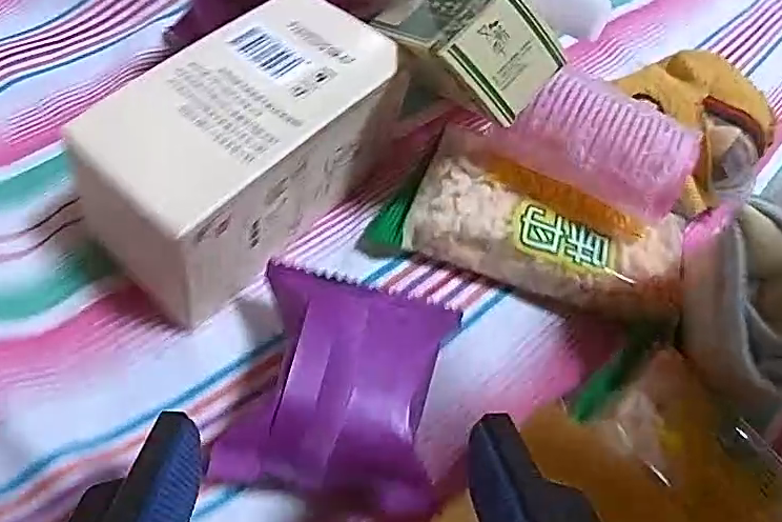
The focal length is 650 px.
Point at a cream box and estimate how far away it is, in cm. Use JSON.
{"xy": [232, 140], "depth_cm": 16.7}
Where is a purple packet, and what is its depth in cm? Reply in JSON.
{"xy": [348, 393], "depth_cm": 15.7}
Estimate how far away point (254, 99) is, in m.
0.176
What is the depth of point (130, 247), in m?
0.175
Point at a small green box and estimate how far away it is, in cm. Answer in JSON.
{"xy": [485, 35], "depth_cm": 16.6}
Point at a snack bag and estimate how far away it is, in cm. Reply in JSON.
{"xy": [548, 245], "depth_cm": 19.7}
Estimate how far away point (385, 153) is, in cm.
22.8
